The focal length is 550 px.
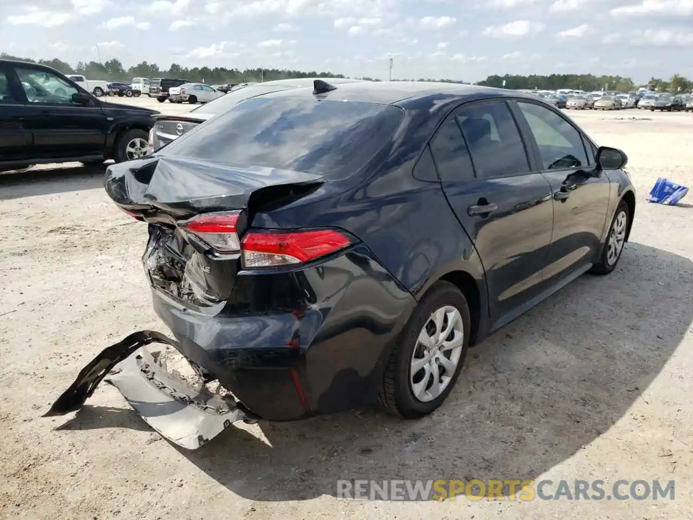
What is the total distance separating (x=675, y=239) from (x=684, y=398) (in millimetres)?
3871

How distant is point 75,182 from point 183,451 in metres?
7.89

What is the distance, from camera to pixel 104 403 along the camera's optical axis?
3109 millimetres

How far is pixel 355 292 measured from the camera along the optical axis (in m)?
2.38

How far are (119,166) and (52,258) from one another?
3.02 m

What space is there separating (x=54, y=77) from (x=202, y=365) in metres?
8.56

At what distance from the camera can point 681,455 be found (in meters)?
2.75

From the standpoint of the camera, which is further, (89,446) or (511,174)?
(511,174)

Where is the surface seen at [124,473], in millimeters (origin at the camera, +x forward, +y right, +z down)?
(2566, -1037, 994)

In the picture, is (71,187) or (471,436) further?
(71,187)

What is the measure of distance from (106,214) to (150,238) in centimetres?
450

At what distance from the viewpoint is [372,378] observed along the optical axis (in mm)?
2578

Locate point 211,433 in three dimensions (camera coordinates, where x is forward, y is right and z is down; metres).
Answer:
(2.52, -0.62, 0.80)

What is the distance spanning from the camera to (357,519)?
2324 millimetres

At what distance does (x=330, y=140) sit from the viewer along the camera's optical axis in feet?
9.27

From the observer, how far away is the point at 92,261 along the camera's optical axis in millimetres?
5277

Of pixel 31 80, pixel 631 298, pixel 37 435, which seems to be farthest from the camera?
pixel 31 80

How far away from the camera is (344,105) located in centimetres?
312

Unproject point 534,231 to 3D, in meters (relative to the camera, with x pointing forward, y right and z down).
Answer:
(3.55, 1.21, -0.18)

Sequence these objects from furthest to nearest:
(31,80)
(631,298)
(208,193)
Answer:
1. (31,80)
2. (631,298)
3. (208,193)

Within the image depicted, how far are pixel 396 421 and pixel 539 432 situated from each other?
2.46 feet

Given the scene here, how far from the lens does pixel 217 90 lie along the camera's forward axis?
41.7 metres
